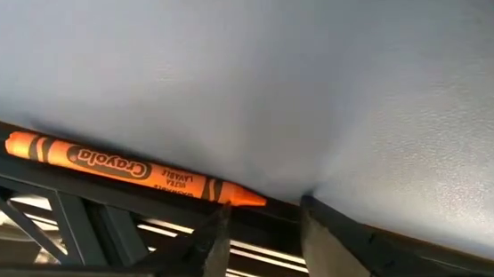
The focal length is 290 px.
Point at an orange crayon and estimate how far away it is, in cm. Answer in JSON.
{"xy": [28, 146], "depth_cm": 10.4}
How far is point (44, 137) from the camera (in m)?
0.11
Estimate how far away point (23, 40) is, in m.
0.08
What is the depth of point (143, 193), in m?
0.11
